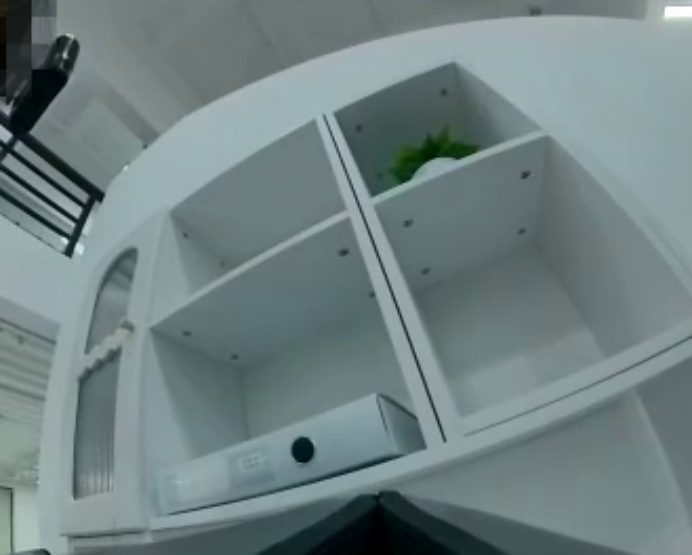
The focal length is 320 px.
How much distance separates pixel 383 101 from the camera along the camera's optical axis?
60.4 cm

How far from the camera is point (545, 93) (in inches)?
29.09

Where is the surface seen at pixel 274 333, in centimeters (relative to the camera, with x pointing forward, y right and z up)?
(59.5, -13.7, -10.3)

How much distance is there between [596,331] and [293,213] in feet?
2.199

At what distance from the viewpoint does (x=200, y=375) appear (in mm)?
557

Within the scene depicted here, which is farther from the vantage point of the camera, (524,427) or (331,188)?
(331,188)

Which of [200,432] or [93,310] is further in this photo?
[93,310]

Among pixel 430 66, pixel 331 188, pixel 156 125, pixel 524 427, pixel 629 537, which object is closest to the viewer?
pixel 524 427

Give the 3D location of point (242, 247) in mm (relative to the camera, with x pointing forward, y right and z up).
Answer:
(812, -262, 81)

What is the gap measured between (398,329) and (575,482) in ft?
1.157

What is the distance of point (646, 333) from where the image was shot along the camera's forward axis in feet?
0.903

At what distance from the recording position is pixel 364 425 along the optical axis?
0.265m

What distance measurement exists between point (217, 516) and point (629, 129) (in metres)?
1.042

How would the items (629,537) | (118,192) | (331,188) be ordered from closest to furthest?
(629,537)
(331,188)
(118,192)

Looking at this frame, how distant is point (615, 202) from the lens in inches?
11.14

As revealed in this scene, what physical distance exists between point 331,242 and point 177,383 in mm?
352

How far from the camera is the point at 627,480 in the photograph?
0.283 meters

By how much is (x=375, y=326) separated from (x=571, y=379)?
39.8cm

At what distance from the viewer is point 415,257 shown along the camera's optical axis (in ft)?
1.688

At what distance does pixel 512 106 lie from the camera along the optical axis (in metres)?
0.428

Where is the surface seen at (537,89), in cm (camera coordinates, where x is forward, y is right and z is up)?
(76.2, 51.2, 55.1)

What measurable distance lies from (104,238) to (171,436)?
1677 millimetres

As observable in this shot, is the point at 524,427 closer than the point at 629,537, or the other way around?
the point at 524,427
